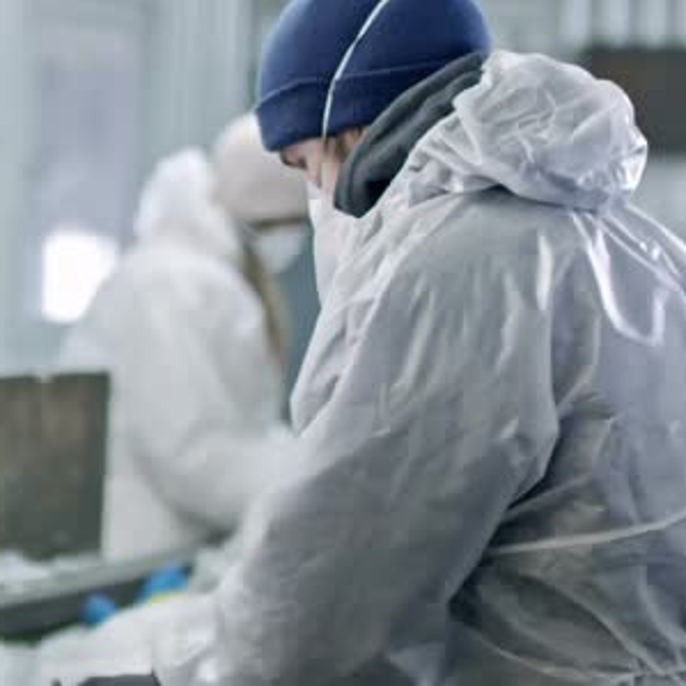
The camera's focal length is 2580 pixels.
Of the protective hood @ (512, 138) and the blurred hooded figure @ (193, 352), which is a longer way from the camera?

The blurred hooded figure

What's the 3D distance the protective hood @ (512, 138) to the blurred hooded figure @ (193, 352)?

185 cm

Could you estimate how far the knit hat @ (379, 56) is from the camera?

304 cm

